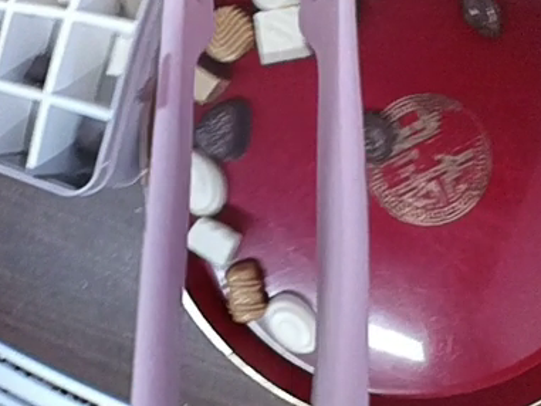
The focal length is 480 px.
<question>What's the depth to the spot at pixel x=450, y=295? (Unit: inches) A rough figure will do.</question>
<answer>about 10 in</answer>
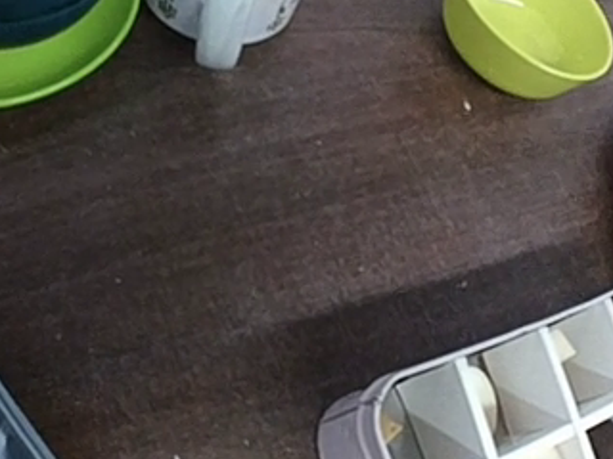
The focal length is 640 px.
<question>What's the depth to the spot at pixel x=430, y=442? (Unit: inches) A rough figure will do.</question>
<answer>about 10 in</answer>
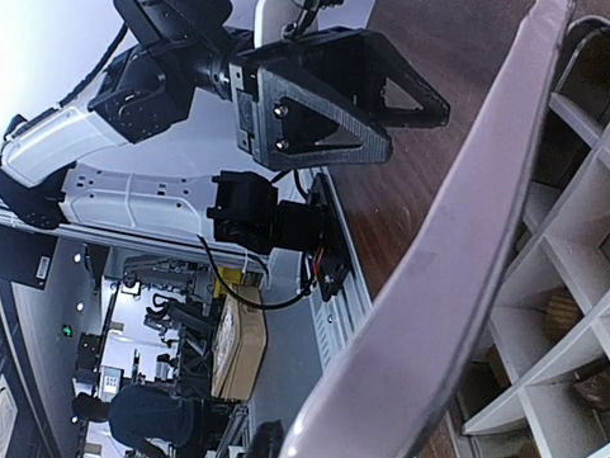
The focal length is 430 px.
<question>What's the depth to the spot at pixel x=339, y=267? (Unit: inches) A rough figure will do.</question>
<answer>about 19 in</answer>
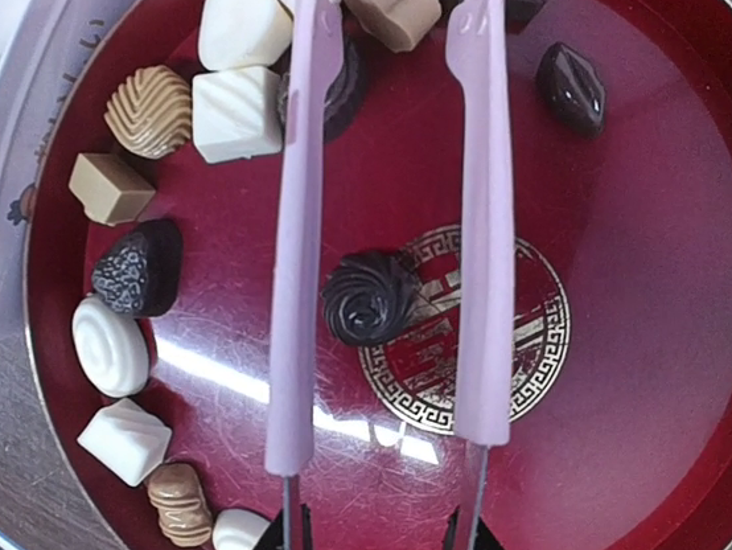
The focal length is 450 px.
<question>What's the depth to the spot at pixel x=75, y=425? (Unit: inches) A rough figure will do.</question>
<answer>about 5 in</answer>
